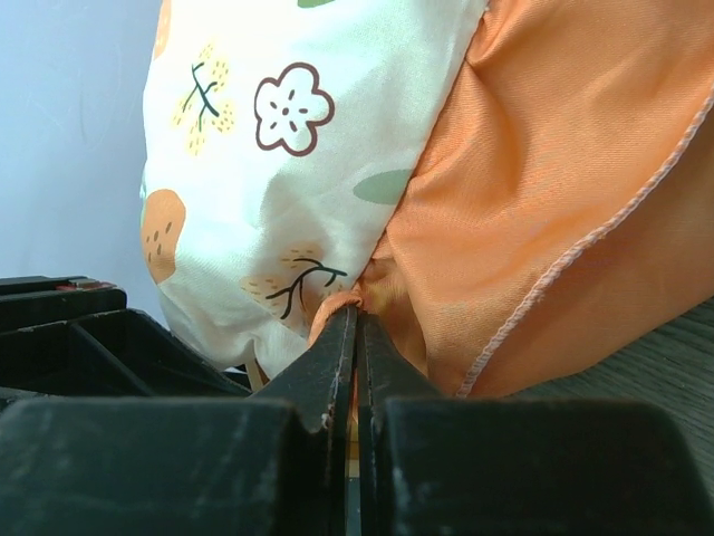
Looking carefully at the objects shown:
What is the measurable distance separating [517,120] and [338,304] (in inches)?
2.76

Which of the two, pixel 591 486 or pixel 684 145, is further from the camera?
pixel 684 145

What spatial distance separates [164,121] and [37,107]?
0.482 metres

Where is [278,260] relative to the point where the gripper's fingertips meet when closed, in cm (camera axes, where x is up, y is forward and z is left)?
(1.9, -0.8, 2.3)

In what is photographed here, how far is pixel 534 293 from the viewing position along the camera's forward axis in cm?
10.8

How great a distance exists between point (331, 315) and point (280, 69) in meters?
0.068

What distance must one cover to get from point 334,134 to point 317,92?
1.1 centimetres

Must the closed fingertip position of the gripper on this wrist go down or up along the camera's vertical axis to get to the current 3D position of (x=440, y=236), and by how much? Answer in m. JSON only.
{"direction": "up", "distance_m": 0.026}

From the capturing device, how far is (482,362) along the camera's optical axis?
11.5 centimetres

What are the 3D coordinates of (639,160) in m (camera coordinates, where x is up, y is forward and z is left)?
(0.024, 0.104, -0.062)

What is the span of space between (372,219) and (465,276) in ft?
0.102

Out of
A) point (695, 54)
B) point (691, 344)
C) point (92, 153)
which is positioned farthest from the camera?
point (92, 153)

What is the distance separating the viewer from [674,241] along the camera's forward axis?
4.84 inches

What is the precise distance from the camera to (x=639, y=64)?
0.102 metres

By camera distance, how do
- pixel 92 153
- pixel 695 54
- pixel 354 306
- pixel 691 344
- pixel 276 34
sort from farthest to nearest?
pixel 92 153
pixel 691 344
pixel 354 306
pixel 276 34
pixel 695 54

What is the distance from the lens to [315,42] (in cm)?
11.7

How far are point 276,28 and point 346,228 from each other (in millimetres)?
55

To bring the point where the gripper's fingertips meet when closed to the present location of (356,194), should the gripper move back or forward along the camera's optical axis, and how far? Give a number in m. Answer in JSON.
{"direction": "back", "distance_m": 0.021}

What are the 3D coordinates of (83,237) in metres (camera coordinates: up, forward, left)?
(0.037, 0.585, 0.331)

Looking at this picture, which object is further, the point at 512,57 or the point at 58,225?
the point at 58,225

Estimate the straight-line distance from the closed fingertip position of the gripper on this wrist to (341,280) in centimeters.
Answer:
1.4

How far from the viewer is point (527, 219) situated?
0.118 metres

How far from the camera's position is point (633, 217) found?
11.3 cm

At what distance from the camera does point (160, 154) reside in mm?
166

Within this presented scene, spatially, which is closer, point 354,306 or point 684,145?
point 684,145

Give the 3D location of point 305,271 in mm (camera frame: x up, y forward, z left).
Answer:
(-1, 147, 16)

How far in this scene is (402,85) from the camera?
0.115 meters
